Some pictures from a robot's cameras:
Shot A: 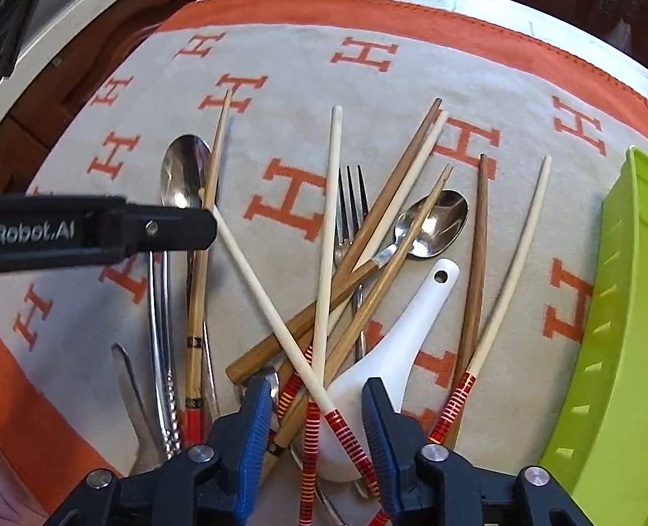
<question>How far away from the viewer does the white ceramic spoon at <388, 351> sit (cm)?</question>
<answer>14.5 centimeters.</answer>
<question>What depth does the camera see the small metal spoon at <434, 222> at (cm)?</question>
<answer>17.2 centimeters.</answer>
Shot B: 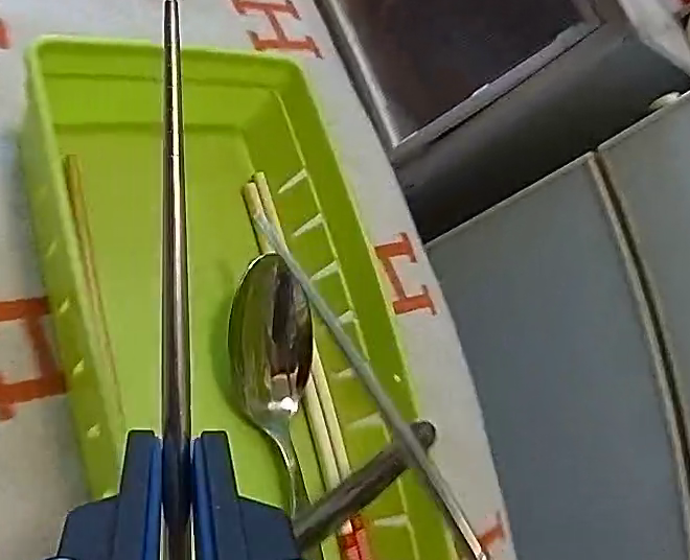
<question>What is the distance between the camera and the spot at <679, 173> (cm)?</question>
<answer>52.5 centimeters.</answer>
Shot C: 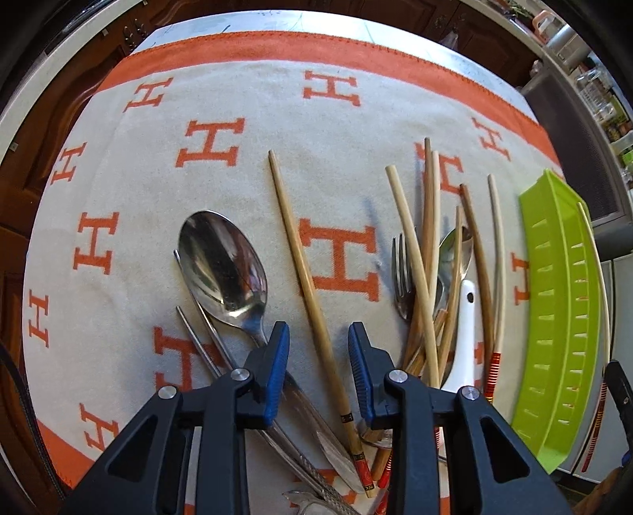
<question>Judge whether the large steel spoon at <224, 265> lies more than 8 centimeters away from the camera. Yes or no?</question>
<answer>Yes.</answer>
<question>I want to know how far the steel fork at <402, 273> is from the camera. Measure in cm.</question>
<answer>14.0 centimeters.</answer>
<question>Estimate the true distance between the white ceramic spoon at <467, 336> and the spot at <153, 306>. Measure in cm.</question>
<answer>19.8 centimeters.</answer>
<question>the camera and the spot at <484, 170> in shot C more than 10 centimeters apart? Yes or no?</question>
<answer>Yes.</answer>
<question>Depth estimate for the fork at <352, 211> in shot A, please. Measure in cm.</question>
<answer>18.7 centimeters.</answer>
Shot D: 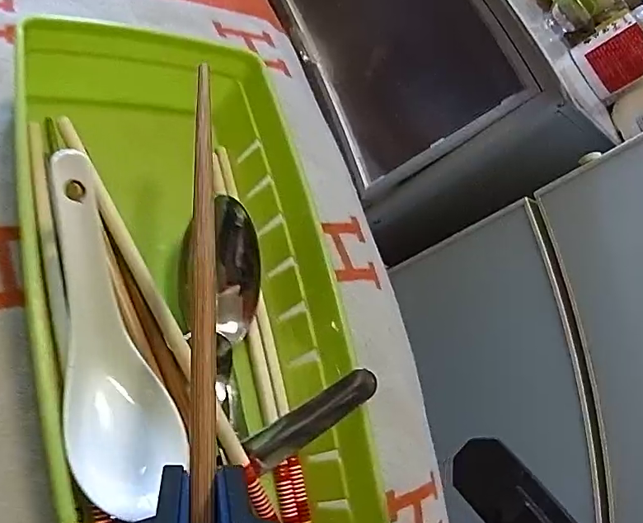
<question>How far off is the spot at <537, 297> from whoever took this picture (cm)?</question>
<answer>54.4 centimeters.</answer>
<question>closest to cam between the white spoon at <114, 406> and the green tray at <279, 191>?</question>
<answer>The white spoon.</answer>
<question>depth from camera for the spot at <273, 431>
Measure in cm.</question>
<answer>17.7 centimeters.</answer>
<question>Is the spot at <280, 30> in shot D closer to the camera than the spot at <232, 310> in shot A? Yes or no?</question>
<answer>No.</answer>
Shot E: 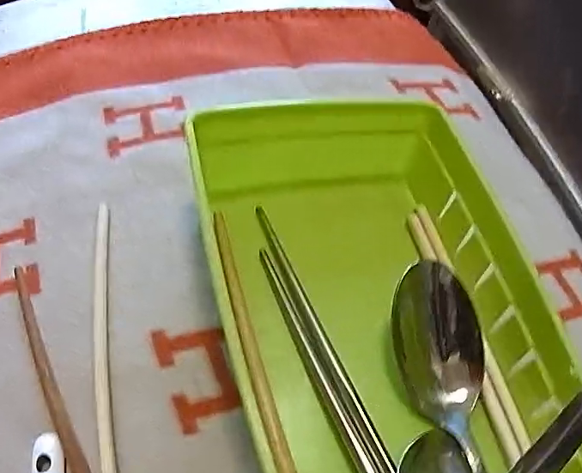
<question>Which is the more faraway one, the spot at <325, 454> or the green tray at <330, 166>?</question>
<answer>The green tray at <330, 166>.</answer>
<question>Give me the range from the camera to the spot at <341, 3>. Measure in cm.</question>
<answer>40.6 centimeters.</answer>
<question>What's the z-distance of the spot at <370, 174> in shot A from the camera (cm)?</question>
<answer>19.5 centimeters.</answer>
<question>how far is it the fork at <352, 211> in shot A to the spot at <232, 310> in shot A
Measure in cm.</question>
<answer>8.3 centimeters.</answer>
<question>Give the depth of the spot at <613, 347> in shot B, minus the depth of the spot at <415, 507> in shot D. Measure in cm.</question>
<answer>33.3 centimeters.</answer>
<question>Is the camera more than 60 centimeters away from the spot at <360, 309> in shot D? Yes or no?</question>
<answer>No.</answer>
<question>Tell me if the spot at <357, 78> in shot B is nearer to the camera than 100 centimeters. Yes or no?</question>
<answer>Yes.</answer>
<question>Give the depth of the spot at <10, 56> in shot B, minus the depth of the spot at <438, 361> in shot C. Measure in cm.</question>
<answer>10.4 centimeters.</answer>
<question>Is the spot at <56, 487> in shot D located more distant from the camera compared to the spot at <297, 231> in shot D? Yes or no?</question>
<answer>No.</answer>
